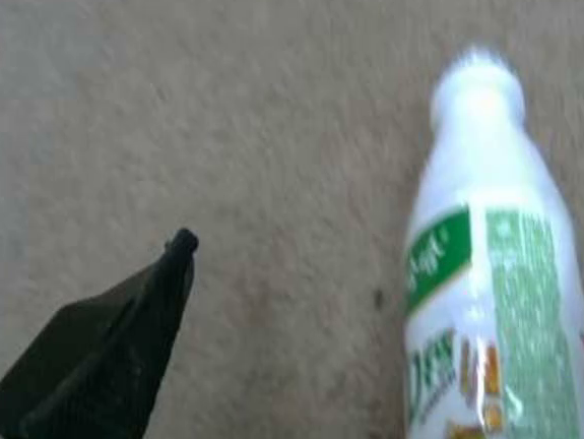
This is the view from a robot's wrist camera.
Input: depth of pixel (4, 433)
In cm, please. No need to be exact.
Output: Looks like 7 centimetres.
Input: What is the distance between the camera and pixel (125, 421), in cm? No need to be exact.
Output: 9 centimetres, roughly.
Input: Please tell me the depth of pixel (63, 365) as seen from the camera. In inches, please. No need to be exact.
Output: Pixel (63, 365) sits about 3 inches away.
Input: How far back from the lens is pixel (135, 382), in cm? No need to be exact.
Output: 10 centimetres or so.
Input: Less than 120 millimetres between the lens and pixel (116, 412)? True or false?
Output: true
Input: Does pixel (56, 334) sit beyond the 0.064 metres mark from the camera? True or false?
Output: true
